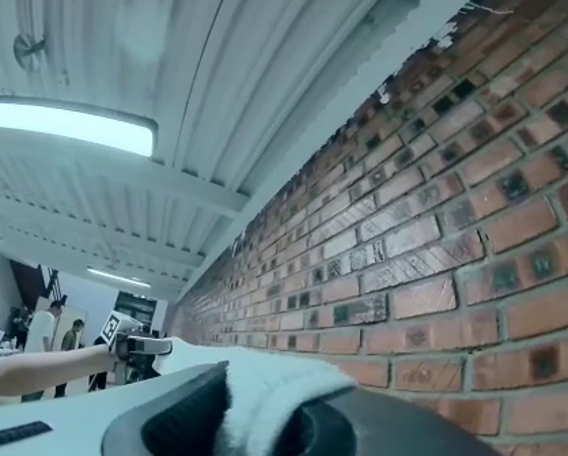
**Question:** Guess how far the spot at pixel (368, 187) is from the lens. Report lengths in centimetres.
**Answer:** 52.9 centimetres

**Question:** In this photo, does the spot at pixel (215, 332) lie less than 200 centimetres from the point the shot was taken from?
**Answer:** yep

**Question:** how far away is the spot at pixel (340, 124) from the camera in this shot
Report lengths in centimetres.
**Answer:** 73.8 centimetres

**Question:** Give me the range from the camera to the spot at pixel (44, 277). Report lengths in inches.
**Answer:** 132.0 inches

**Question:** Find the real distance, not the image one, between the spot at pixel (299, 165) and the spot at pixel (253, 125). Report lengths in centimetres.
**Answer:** 51.3 centimetres

